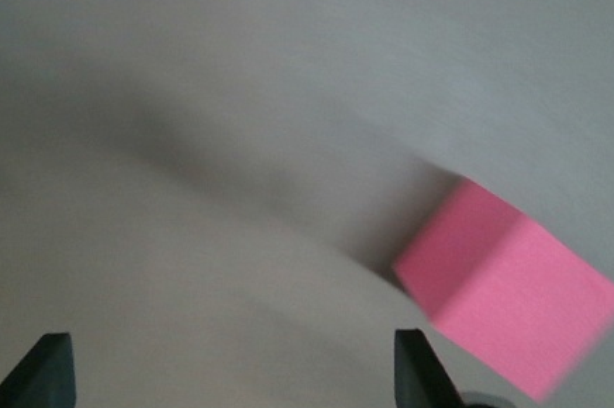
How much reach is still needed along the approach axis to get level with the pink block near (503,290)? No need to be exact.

5 cm.

